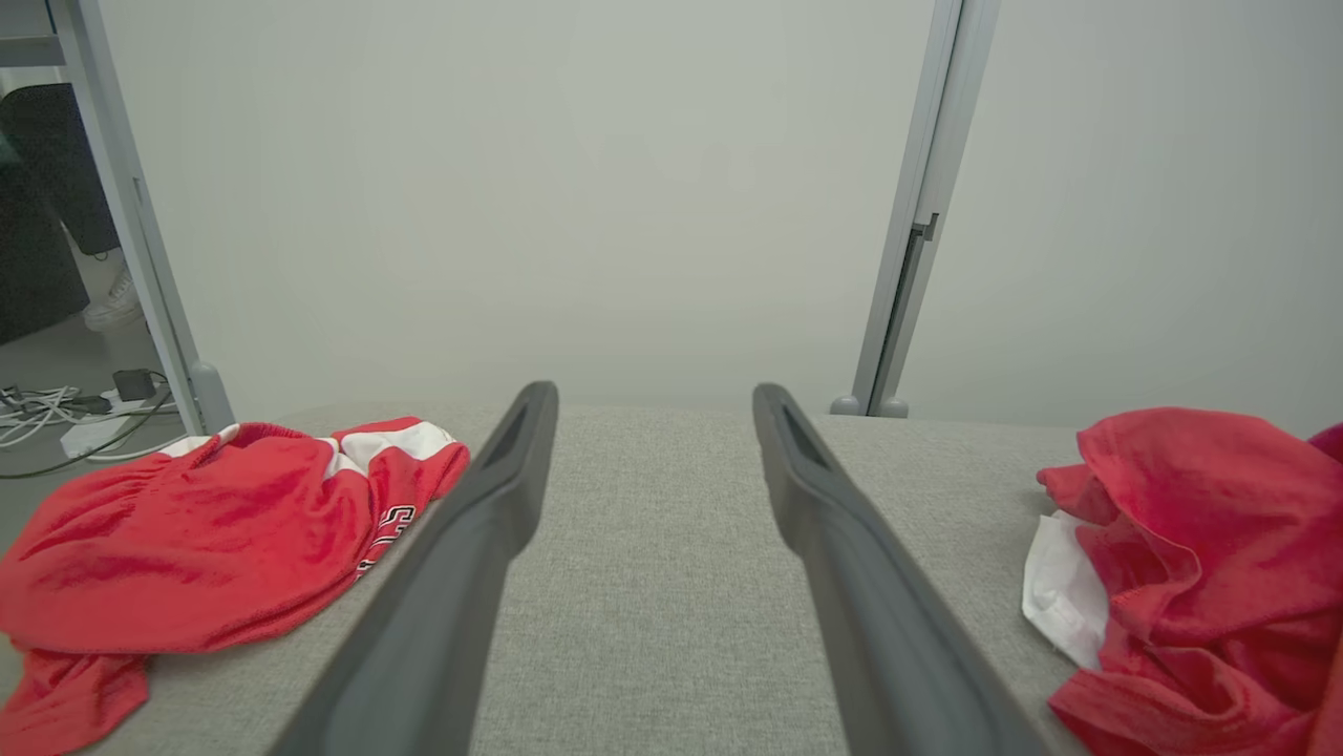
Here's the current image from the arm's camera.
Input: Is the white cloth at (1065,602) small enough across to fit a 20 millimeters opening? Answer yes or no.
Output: no
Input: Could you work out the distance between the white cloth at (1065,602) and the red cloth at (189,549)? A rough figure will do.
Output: 44 centimeters
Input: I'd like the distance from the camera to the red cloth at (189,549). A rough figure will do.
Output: 24 centimeters
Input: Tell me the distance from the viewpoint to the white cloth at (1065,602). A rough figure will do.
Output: 25 centimeters
